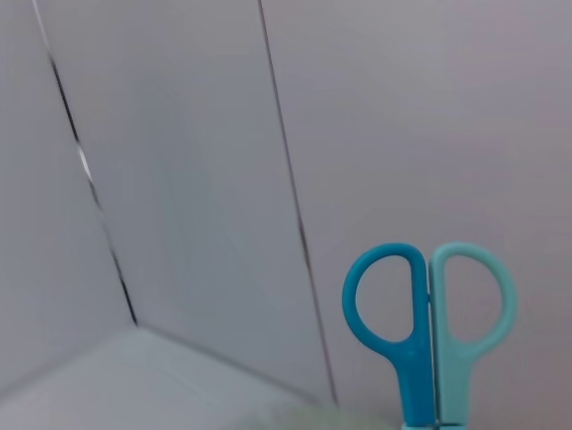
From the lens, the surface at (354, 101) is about 18.9 in away.
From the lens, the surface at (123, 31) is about 25.9 in away.
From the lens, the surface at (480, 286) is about 18.3 in away.
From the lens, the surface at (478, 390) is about 19.9 in away.
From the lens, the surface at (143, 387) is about 30.6 in away.
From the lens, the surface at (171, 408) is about 28.4 in away.
